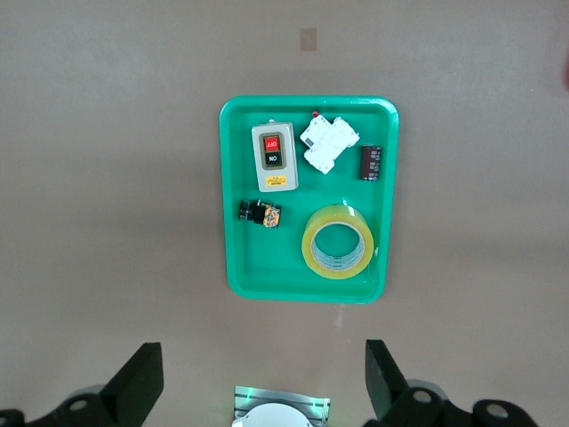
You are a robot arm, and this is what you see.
Prompt: Where in the image can you see the grey switch box?
Response: (274, 157)

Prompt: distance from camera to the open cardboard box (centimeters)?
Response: not in frame

Prompt: What's the z-distance of the spot at pixel (524, 318) from the camera (centimeters)?
Response: 59.2 cm

